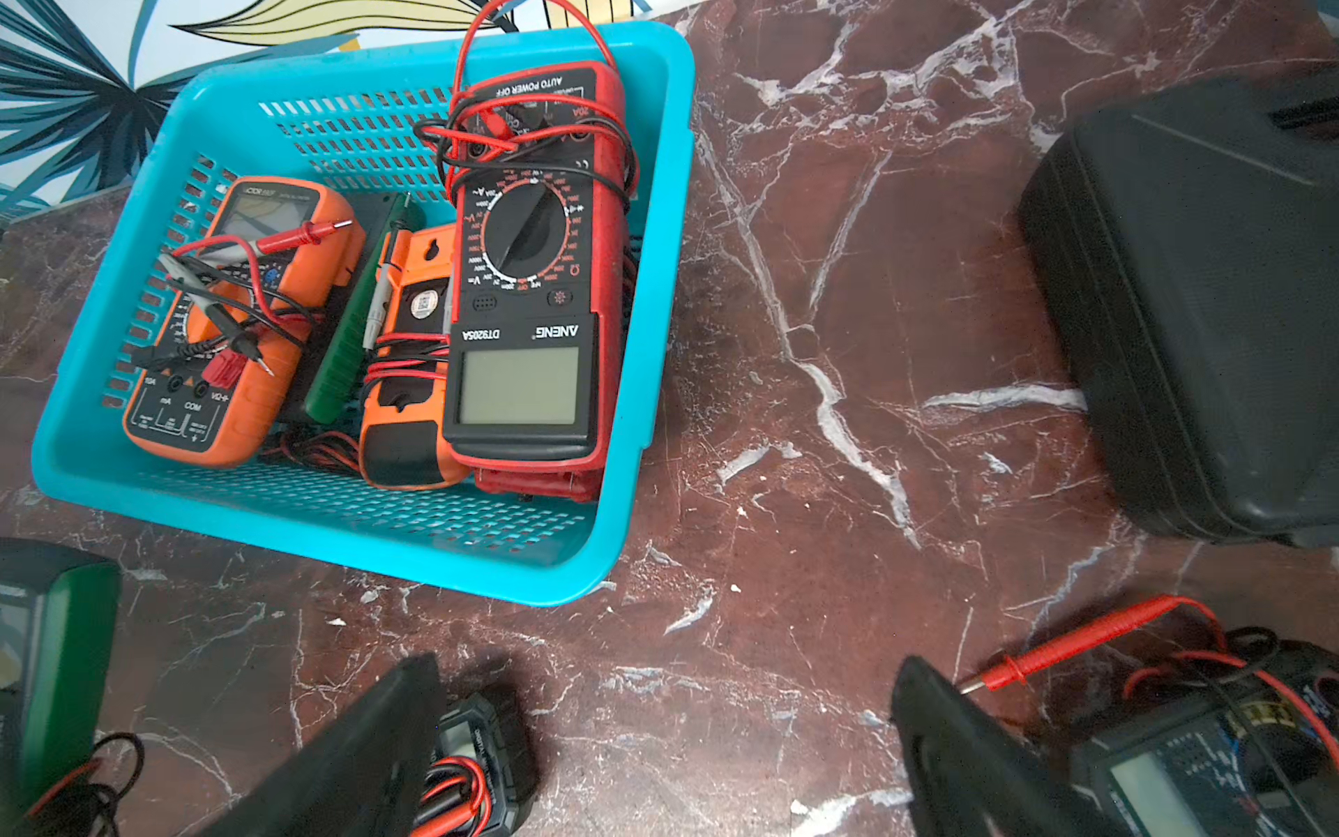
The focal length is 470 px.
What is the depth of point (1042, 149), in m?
0.285
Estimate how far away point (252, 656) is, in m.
0.322
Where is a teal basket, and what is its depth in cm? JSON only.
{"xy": [318, 117], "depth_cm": 31.5}
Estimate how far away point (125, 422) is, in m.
0.272
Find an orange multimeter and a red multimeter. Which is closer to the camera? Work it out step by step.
Orange multimeter: at (406, 457), depth ≈ 27.8 cm
Red multimeter: at (541, 224), depth ≈ 22.7 cm
Depths: 22.7 < 27.8
Answer: red multimeter
